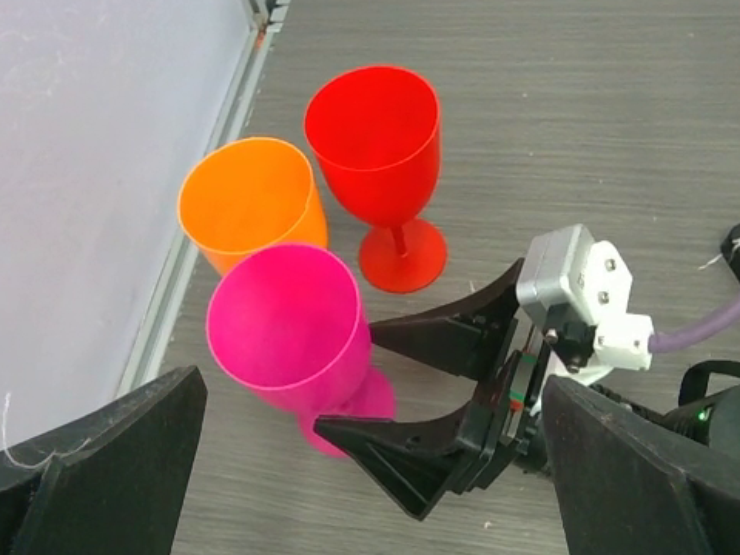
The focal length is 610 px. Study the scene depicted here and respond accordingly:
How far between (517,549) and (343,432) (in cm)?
15.9

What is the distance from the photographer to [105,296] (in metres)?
0.524

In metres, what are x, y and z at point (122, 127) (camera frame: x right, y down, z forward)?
(-0.214, -0.129, 0.534)

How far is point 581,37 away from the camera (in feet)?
1.996

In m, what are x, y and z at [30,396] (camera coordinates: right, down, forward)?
(-0.253, 0.089, 0.447)

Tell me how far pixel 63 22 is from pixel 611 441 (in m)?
0.496

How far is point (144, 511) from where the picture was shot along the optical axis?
0.111m

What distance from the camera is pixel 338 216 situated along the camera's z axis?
21.52 inches

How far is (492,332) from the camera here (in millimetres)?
342

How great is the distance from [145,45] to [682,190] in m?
0.485

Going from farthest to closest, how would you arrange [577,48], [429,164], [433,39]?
[433,39] → [577,48] → [429,164]

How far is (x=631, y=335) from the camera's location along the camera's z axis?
0.755 feet

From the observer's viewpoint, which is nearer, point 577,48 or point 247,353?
point 247,353

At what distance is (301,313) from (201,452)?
0.168 m

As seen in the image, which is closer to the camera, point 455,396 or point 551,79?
point 455,396

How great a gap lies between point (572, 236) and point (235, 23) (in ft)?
1.939

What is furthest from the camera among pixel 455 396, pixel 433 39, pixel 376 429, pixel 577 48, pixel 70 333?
pixel 433 39

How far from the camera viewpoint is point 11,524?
0.232ft

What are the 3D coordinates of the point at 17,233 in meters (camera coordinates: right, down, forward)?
(-0.247, -0.030, 0.428)

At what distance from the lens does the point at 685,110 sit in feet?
1.782

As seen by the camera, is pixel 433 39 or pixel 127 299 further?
pixel 433 39

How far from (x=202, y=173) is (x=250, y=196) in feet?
0.118

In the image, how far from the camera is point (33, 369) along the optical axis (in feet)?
1.472
